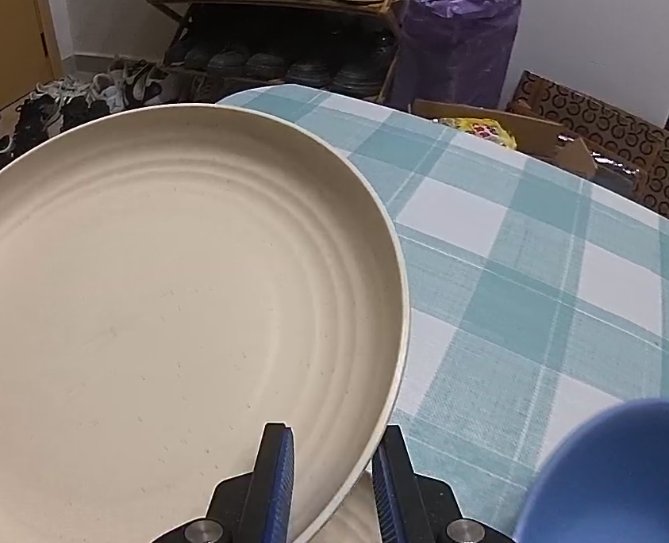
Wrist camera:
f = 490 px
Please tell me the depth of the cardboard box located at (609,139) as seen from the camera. roughly 37.5 inches
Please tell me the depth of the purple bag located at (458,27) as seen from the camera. roughly 29.4 inches
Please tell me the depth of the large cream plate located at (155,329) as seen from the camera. roughly 6.2 inches
